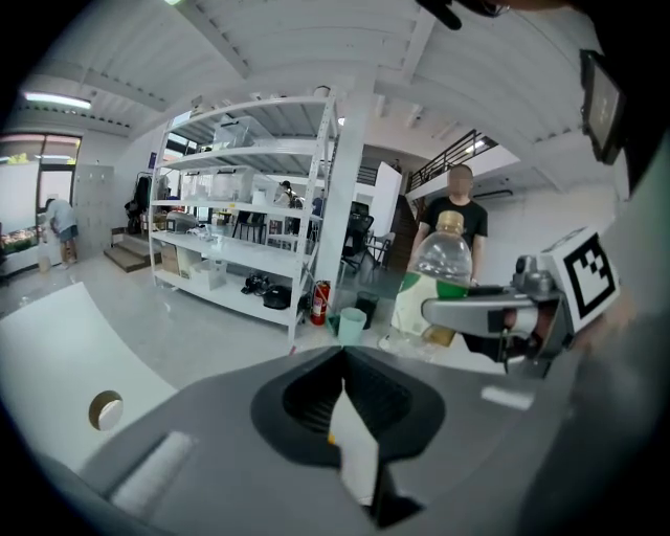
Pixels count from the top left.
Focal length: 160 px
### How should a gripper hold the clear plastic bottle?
Grip it gently around the body and keep it upright so that it isn't crushed or dropped.

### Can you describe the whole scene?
This is a large white room with a tall metal shelving unit holding bins and other items, and a red fire extinguisher on the floor beside it. A person in a black T-shirt stands behind a clear plastic bottle with a green and white label, and another person is bending over near the windows on the left. A dark gripper fills the bottom of the view, and a black and white square marker is visible on the right.

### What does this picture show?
It shows a fisheye view of a bright indoor workspace with white shelves, people in the background and a gripper in the foreground.

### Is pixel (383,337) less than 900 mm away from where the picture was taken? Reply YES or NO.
NO.

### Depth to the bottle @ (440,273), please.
141 mm.

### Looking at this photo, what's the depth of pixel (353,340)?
1299 mm.

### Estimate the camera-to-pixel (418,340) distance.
144 mm.

